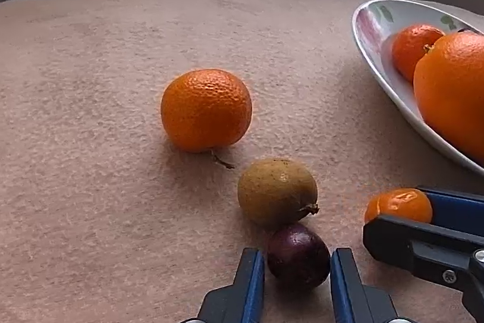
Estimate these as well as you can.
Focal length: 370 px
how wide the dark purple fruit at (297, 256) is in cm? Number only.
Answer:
2.0
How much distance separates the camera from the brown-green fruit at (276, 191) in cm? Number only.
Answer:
12.6
